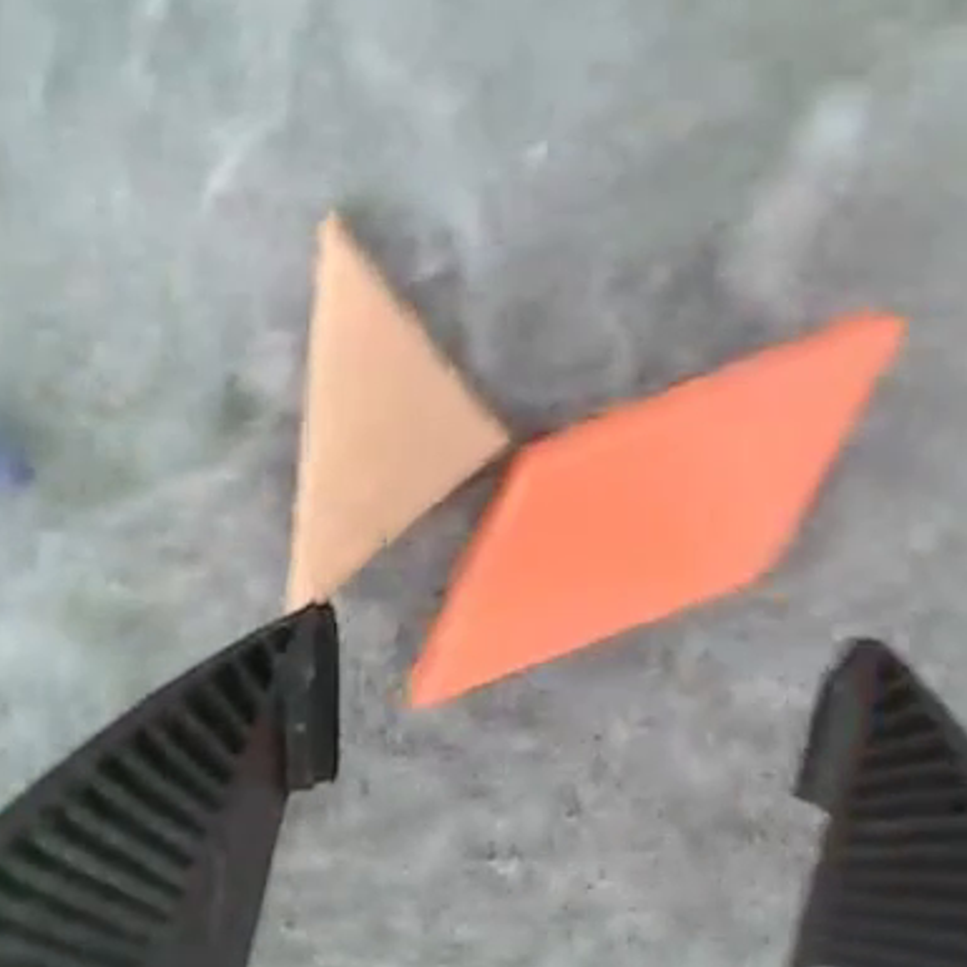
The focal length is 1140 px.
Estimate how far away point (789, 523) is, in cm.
14.7
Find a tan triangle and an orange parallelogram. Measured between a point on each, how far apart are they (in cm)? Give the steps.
Tan triangle: pixel (395, 425), depth ≈ 14.3 cm
Orange parallelogram: pixel (641, 513), depth ≈ 14.4 cm
Offset in the image plane ≈ 3.3 cm
Depth offset = 14.4 − 14.3 = 0.1 cm
Distance = √(offset in the image plane² + depth offset²) = √(3.3² + 0.1²) = 3.3 cm
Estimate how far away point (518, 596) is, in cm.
14.7
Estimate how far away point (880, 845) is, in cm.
9.3
